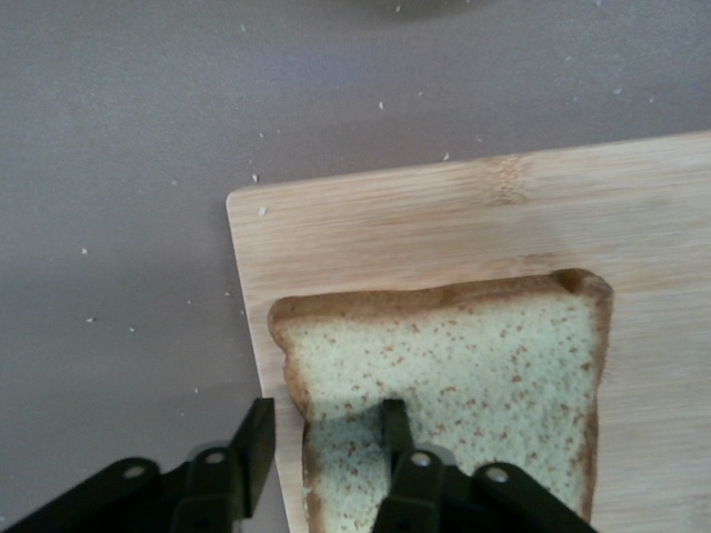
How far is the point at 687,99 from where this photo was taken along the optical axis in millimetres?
160

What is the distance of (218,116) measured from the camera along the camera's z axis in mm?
163

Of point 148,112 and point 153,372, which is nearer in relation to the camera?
point 148,112

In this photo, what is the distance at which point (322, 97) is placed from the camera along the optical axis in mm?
161

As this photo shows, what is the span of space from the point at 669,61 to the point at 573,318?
102mm

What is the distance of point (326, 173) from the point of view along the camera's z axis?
168 millimetres

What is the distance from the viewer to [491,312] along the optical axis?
0.149 metres

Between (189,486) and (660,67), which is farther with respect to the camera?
(660,67)

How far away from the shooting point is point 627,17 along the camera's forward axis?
0.154 meters

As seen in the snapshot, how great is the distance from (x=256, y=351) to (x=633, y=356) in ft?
0.493

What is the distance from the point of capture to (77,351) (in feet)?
0.609

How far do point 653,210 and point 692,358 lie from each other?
6.3cm

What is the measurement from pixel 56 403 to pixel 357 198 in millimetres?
164

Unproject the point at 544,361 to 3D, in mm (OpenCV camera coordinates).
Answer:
(66, 33, 151)

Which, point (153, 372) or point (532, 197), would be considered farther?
point (153, 372)

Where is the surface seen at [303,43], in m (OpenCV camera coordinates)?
(-0.020, -0.083, 0.157)

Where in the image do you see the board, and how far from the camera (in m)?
(444,212), 0.157 m

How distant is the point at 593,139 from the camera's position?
163 mm
